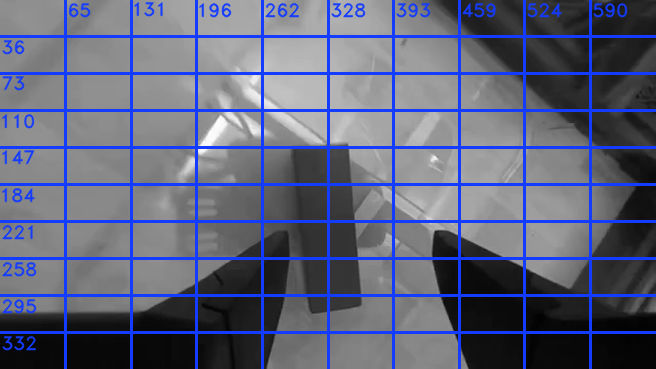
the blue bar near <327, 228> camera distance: 14.5 centimeters
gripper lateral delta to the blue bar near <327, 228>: left 1.2 centimeters
